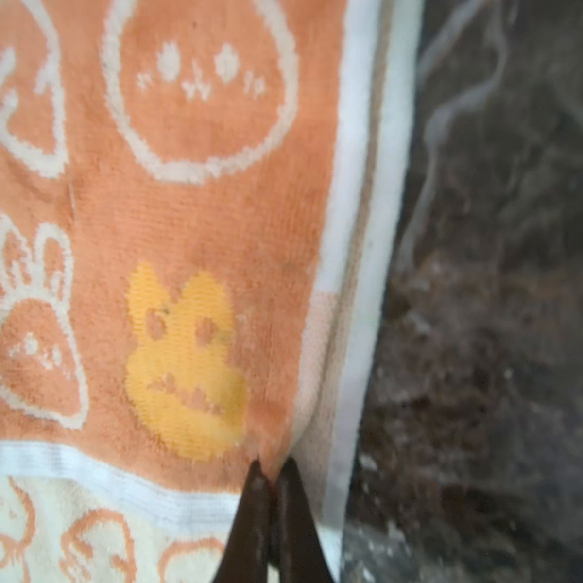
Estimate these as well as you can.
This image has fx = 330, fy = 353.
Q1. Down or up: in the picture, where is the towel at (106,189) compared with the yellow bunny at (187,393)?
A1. Up

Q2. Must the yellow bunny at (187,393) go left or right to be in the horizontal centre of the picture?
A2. Right

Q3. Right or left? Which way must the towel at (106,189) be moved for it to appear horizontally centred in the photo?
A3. Right

